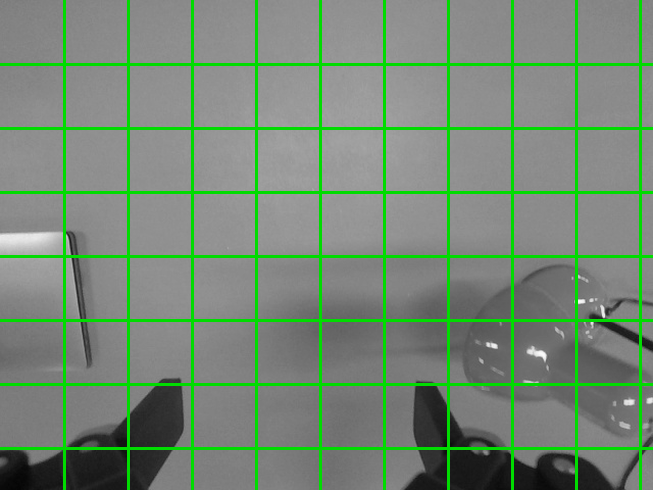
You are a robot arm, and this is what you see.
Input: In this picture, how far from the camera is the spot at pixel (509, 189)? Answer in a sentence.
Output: The spot at pixel (509, 189) has a depth from the camera of 54.5 centimetres.
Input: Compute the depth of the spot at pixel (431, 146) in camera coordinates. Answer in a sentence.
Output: The range from the camera to the spot at pixel (431, 146) is 54.1 centimetres.
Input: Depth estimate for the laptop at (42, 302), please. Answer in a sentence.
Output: From where the picture was taken, the laptop at (42, 302) is about 58.3 centimetres away.
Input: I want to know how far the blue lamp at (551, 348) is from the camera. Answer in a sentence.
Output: The blue lamp at (551, 348) appears at a camera distance of 32.7 centimetres.
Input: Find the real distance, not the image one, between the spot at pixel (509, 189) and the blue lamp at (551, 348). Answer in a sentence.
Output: The distance from the spot at pixel (509, 189) to the blue lamp at (551, 348) is 28.1 centimetres.
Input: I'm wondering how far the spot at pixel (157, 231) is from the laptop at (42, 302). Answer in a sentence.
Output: The Euclidean distance from the laptop at (42, 302) to the spot at pixel (157, 231) measures 20.8 centimetres.
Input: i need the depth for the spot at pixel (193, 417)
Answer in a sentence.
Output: Along the camera's viewing axis, the spot at pixel (193, 417) is 60.7 centimetres out.
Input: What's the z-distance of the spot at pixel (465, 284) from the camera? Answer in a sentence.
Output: The distance from the camera to the spot at pixel (465, 284) is 56.6 centimetres.
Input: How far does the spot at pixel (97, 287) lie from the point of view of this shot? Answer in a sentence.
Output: Looking through the camera, the spot at pixel (97, 287) is about 58.5 centimetres away.
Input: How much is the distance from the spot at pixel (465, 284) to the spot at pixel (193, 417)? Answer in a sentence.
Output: A straight line from the spot at pixel (465, 284) to the spot at pixel (193, 417) would be 45.9 centimetres long.
